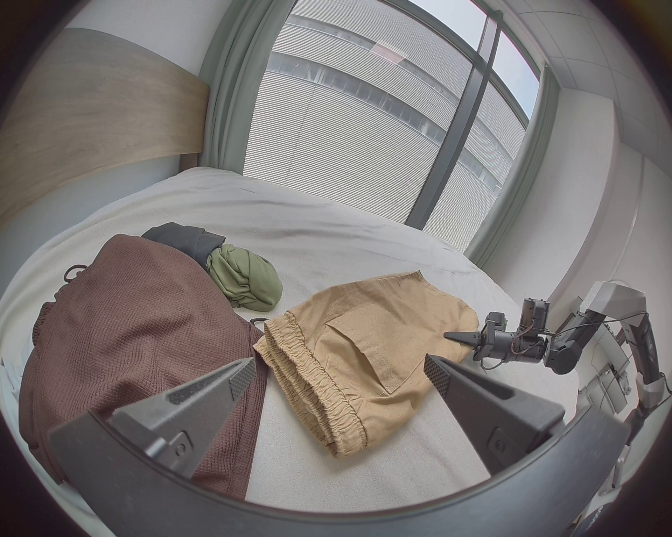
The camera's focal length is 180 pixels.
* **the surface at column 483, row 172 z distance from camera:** 121.8 cm
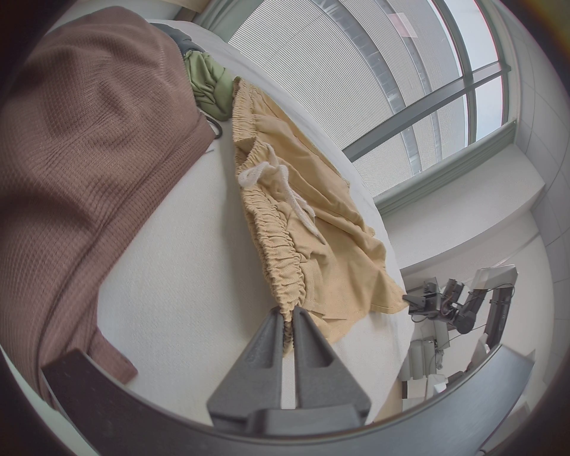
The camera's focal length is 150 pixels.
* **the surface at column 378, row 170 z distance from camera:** 144.1 cm
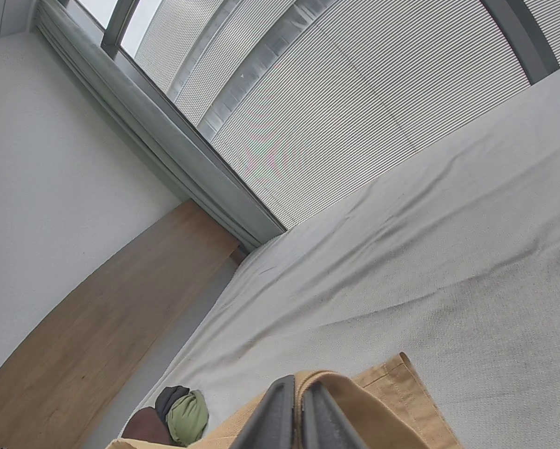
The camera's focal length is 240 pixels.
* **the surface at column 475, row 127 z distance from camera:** 56.8 cm
